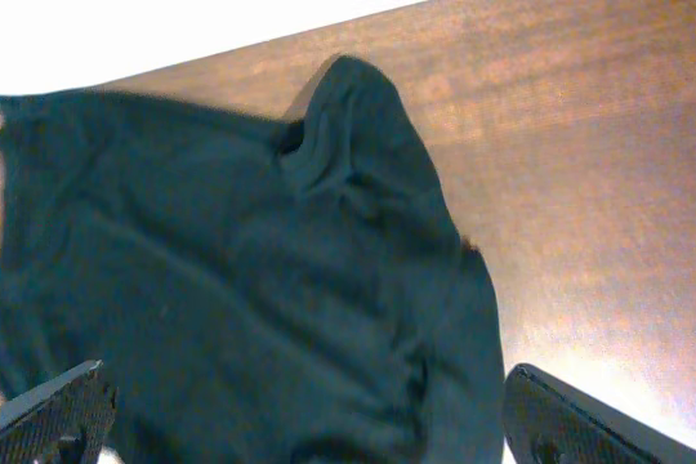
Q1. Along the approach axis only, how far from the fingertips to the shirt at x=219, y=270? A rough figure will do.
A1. 12 in or so.

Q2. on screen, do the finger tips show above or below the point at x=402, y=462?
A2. The finger tips appear above the point at x=402, y=462 in the image.

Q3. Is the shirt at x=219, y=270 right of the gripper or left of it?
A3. Left.

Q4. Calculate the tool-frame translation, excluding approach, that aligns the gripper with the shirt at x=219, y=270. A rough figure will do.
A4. It's 4 in left and 6 in down in the gripper's frame.

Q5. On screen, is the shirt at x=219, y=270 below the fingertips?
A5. No.

